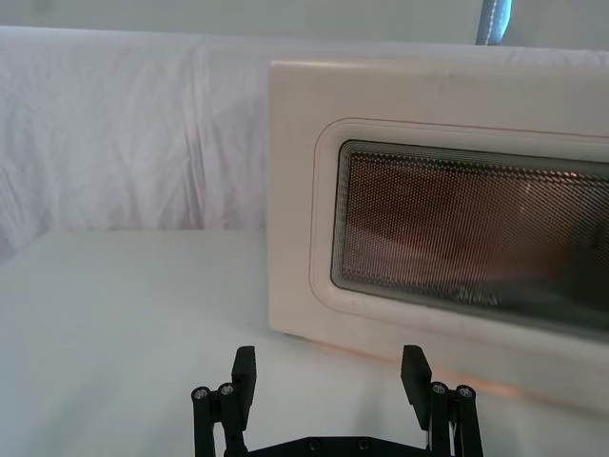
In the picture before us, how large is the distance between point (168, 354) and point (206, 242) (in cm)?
25.4

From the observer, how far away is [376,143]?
0.939 feet

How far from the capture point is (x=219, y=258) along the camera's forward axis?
0.531 m

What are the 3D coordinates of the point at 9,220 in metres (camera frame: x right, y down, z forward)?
(-0.514, -0.015, 0.645)

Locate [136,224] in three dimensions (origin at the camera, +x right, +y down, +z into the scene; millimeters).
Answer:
(-304, -9, 670)

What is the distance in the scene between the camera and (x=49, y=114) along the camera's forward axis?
590mm

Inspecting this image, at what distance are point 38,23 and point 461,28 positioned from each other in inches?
35.29

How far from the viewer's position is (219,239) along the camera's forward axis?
59.1 centimetres

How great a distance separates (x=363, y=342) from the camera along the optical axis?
355 mm

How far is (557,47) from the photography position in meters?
0.876

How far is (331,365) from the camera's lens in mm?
340

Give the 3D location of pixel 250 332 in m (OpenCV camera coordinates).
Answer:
(-0.057, 0.105, 0.382)

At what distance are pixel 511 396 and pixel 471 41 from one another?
31.66 inches

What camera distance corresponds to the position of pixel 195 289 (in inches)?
17.88

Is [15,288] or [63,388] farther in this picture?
[15,288]

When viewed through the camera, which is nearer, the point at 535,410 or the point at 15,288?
the point at 535,410

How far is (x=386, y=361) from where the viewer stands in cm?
34.7

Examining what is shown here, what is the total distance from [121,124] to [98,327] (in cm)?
36.5

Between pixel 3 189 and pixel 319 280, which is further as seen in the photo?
pixel 3 189

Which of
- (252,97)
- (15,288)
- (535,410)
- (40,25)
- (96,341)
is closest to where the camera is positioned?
(535,410)

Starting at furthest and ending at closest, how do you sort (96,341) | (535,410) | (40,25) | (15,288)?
(40,25)
(15,288)
(96,341)
(535,410)

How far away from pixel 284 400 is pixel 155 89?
0.514m

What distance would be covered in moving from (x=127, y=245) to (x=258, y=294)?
9.53 inches
